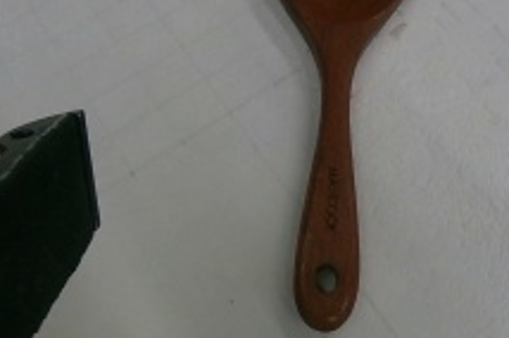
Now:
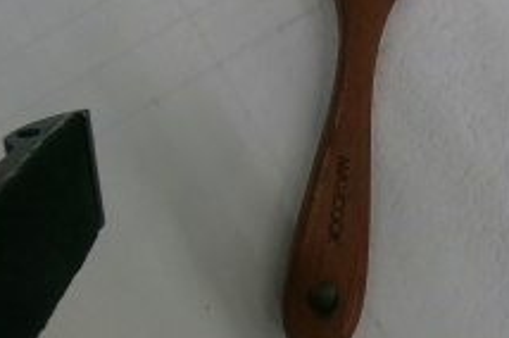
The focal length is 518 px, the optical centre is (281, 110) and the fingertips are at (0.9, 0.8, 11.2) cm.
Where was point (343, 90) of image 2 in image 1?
[327, 120]
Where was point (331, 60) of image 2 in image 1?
[316, 104]
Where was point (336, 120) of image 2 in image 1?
[323, 143]
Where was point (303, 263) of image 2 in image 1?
[307, 249]
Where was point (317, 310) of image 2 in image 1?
[322, 287]
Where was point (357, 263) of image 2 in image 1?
[351, 247]
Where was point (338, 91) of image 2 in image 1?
[324, 123]
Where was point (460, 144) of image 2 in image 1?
[421, 159]
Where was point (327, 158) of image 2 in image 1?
[319, 172]
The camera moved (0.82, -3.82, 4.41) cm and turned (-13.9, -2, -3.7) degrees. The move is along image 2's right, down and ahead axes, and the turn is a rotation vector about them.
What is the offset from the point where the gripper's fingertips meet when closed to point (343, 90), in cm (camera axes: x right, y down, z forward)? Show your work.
Match in image 1: (327, 120)
Lens distortion: small
Corrected for the turn = (327, 120) rotated by (13.9, 2, 3.7) degrees = (350, -4)
Disparity in y = -4 − 90 = -94 px
Pixels from centre = -4 − 110 = -114 px
Depth = (focal length × move down − pixels from centre × move ahead) / disparity = (518 × (-3.82) − (-114) × 4.41) / (-94) = (-1978.76 − (-502.74)) / (-94) = -1476.02 / (-94) = 15.7 cm
Right of the camera = (x − centre x) × depth / focal length = (343 − 281) × 15.7 / 518 = 1.9 cm
Down from the camera = (y − centre y) × depth / focal length = (90 − 110) × 15.7 / 518 = -0.6 cm
Offset = (right, down, depth) − fingertips = (1.9, -0.6, 15.7) − (0.9, 0.8, 11.2) = (1.0, -1.4, 4.5) cm
If I closed now, would that point be between the fingertips? no
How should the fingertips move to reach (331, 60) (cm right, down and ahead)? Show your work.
Match in image 1: (316, 104)
Lens distortion: small
Corrected for the turn = (316, 104) rotated by (13.9, 2, 3.7) degrees = (340, -22)
Disparity in y = -22 − 60 = -82 px
Pixels from centre = -22 − 110 = -132 px
Depth = (focal length × move down − pixels from centre × move ahead) / disparity = (518 × (-3.82) − (-132) × 4.41) / (-82) = (-1978.76 − (-582.12)) / (-82) = -1396.64 / (-82) = 17.0 cm
Right of the camera = (x − centre x) × depth / focal length = (331 − 281) × 17.0 / 518 = 1.6 cm
Down from the camera = (y − centre y) × depth / focal length = (60 − 110) × 17.0 / 518 = -1.6 cm
Offset = (right, down, depth) − fingertips = (1.6, -1.6, 17.0) − (0.9, 0.8, 11.2) = (0.7, -2.4, 5.8) cm
If I closed now, would that point be between the fingertips? no
